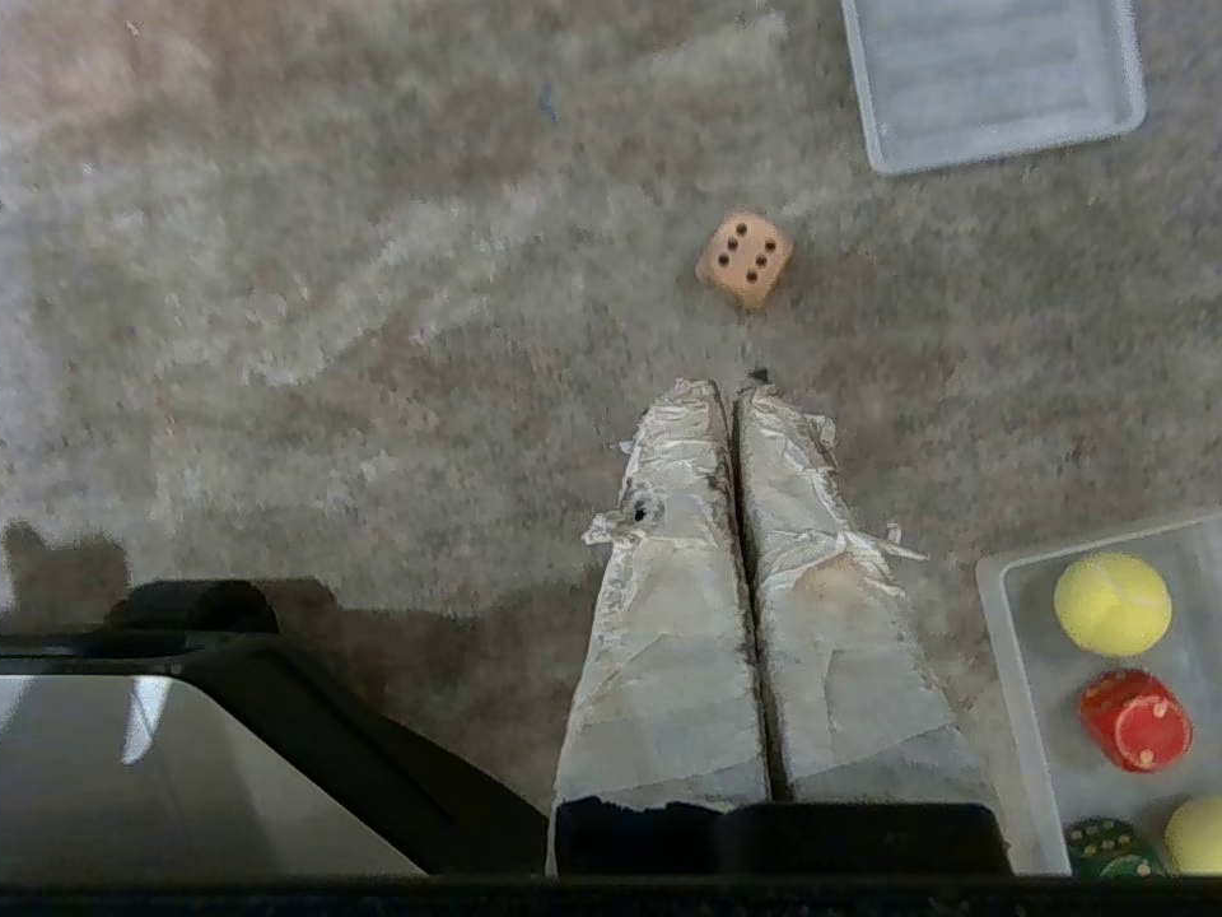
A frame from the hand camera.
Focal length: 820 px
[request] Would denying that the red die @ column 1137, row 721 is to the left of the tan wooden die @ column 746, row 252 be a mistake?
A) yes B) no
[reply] B
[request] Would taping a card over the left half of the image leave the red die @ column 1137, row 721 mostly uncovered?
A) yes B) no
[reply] A
